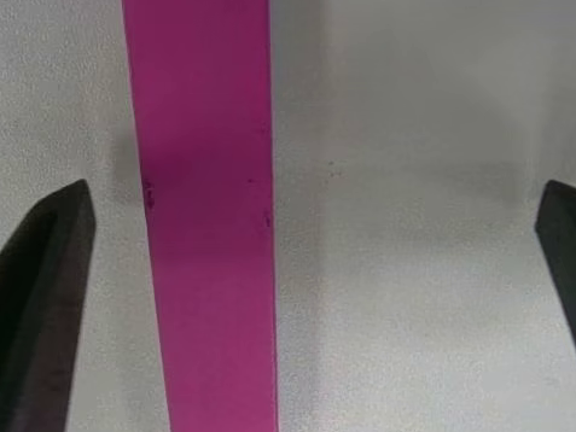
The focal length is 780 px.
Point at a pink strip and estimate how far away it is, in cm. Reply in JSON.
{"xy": [205, 151], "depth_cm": 11.5}
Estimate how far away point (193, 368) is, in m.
0.135
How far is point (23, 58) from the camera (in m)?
0.120
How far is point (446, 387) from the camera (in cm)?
14.9
